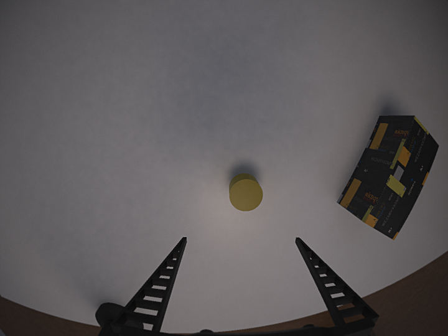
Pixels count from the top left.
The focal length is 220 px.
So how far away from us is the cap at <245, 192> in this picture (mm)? Looks like 216 millimetres.
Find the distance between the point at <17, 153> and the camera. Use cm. Depth: 23.7 centimetres.
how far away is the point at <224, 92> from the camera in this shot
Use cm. I'd say 22.5 centimetres.
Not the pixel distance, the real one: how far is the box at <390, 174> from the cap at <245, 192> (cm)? Around 15.4 centimetres.
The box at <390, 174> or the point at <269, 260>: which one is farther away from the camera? Farther: the point at <269, 260>
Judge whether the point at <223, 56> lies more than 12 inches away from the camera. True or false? false
